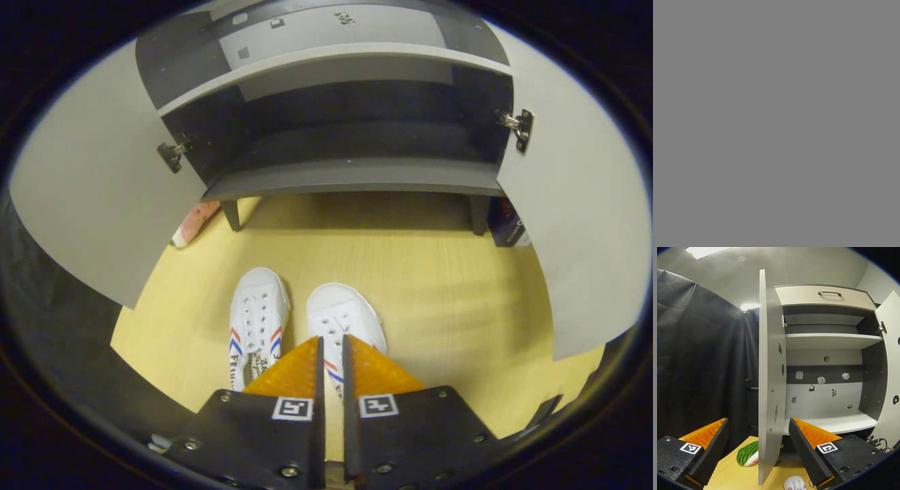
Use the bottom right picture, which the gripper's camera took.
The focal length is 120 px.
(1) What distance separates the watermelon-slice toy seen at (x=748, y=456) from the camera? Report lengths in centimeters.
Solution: 48.4 centimeters.
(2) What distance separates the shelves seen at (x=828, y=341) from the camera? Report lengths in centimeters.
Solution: 44.3 centimeters.
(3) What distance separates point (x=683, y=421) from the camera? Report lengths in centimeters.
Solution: 41.4 centimeters.
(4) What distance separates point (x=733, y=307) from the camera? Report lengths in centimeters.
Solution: 85.4 centimeters.
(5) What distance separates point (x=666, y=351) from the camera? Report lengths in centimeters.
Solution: 35.9 centimeters.
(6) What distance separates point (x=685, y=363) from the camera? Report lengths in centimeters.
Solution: 47.3 centimeters.
